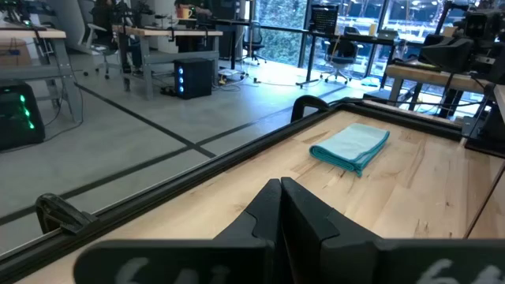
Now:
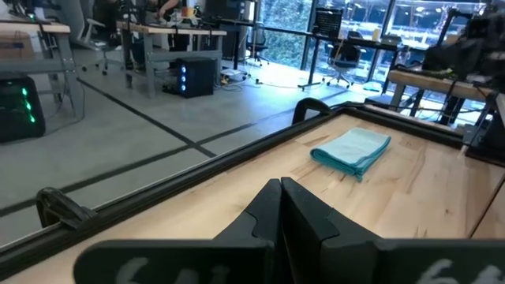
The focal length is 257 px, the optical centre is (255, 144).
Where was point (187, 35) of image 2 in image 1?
[183, 37]
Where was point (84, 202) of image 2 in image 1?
[83, 207]
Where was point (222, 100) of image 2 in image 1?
[220, 100]
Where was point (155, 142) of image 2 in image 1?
[154, 144]
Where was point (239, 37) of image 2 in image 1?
[235, 37]
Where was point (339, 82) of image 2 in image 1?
[337, 78]
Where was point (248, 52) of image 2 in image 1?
[245, 51]
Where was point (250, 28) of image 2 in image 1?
[246, 27]
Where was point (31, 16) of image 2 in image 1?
[26, 22]
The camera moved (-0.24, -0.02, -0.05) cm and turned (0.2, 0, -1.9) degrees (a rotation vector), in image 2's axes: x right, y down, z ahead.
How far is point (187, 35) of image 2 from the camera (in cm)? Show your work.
In image 1: (183, 37)
Lens distortion: small
Corrected for the turn = (183, 37) rotated by (-0.2, 0, 1.9) degrees = (187, 36)
Disparity in y = 36 − 35 = 1 px, too small to triangulate
Depth by eye ≈ 351.2 cm
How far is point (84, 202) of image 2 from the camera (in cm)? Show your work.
In image 1: (83, 207)
Lens distortion: small
Corrected for the turn = (83, 207) rotated by (-0.2, 0, 1.9) degrees = (81, 202)
Disparity in x = 81 − 84 = -3 px, too small to triangulate
Depth by eye ≈ 146.6 cm
